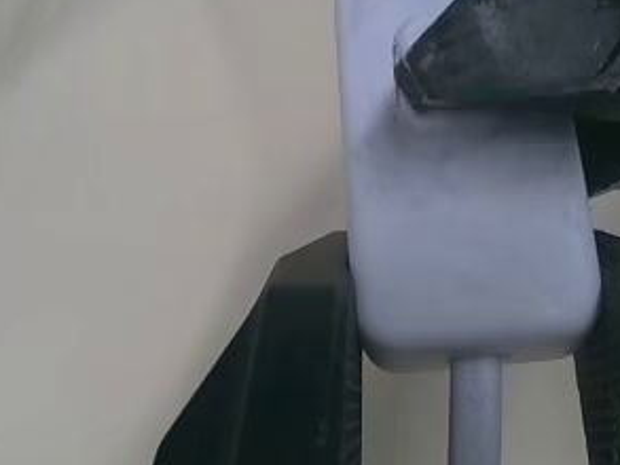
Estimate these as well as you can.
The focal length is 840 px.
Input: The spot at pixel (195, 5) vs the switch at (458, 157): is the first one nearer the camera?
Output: no
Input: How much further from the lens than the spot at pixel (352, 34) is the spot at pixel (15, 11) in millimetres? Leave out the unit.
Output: 211
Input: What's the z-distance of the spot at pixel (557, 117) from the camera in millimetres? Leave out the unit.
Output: 78
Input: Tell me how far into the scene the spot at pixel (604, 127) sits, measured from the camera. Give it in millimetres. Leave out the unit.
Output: 95
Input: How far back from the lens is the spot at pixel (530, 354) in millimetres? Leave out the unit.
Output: 80
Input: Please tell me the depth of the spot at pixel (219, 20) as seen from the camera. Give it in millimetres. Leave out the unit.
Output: 306
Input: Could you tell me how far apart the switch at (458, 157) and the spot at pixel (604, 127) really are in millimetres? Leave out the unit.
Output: 25
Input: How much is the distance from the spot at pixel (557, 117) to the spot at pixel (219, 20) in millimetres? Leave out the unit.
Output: 244
